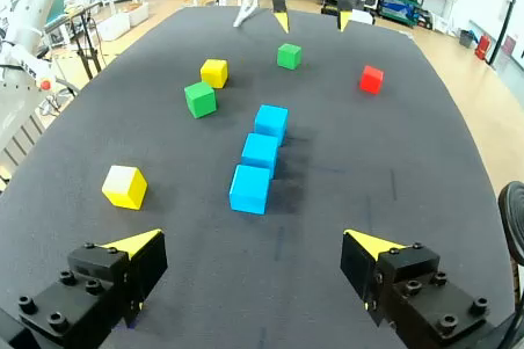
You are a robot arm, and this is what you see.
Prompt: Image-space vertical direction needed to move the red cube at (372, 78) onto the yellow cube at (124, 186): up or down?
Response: down

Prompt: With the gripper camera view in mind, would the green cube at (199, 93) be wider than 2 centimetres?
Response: yes

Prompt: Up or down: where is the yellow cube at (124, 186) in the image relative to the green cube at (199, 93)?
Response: down

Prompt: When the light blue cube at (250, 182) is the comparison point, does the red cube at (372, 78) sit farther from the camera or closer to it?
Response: farther

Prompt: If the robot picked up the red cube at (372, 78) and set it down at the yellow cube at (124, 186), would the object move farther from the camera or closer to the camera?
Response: closer

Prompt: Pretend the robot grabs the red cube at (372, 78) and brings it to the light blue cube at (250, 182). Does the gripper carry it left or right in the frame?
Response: left

